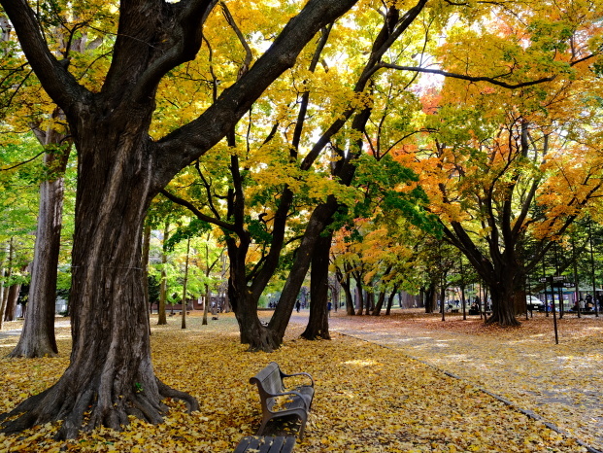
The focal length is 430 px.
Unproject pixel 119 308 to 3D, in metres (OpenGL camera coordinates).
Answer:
(-2.07, -0.93, -4.93)

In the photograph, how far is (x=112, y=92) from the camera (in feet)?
16.9

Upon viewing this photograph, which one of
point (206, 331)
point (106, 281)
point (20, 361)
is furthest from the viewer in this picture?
point (206, 331)

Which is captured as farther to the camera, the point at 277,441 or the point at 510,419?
the point at 510,419

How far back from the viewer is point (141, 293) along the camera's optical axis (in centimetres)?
527

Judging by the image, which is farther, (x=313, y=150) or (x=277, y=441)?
(x=313, y=150)

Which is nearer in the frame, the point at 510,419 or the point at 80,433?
the point at 80,433

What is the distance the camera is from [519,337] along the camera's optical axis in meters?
14.7

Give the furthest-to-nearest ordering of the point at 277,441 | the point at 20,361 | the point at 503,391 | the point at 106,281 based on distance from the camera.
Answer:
the point at 20,361, the point at 503,391, the point at 106,281, the point at 277,441

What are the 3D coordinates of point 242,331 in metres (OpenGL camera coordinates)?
(-1.64, -2.93, -12.00)

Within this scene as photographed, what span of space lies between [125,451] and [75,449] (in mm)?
449

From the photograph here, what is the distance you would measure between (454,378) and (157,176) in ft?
19.9

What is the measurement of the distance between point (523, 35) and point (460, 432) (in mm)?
13213

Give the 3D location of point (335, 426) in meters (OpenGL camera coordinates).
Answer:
(0.39, -2.29, -4.93)

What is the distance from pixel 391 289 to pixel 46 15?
30946 millimetres

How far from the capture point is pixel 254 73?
5.42 m

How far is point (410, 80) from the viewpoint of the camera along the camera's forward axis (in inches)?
482

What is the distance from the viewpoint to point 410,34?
12.5m

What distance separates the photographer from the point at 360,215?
1161 centimetres

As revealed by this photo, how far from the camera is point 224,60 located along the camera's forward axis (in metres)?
11.1

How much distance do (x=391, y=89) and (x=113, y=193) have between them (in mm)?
9431

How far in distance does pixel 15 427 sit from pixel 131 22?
15.2 feet

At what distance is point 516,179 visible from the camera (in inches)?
656
